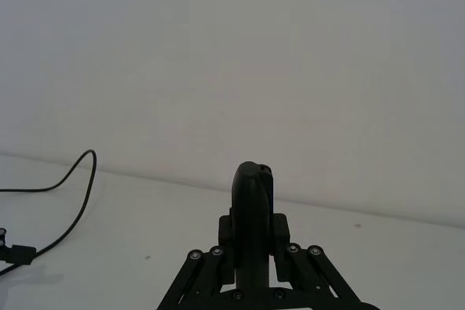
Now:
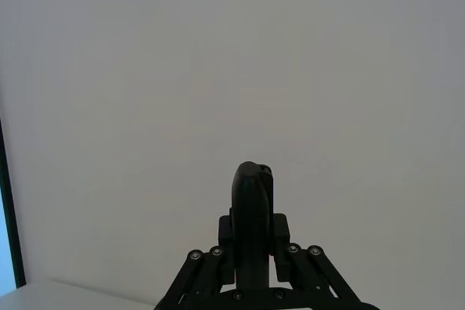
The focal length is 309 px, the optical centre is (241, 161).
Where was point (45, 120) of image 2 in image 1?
out of view
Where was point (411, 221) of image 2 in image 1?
[359, 69]
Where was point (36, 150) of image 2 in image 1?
out of view
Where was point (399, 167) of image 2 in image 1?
[358, 4]
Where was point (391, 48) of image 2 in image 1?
out of view
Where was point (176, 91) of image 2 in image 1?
out of view
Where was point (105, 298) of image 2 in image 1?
[31, 159]
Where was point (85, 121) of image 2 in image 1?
out of view
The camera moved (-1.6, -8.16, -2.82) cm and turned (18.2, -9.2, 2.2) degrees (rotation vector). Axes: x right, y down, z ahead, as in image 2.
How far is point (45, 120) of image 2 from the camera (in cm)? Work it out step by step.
In image 1: out of view, so can't triangulate
Depth ≈ 62.4 cm
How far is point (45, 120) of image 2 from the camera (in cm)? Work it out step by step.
In image 1: out of view, so can't triangulate
Depth ≈ 62.5 cm
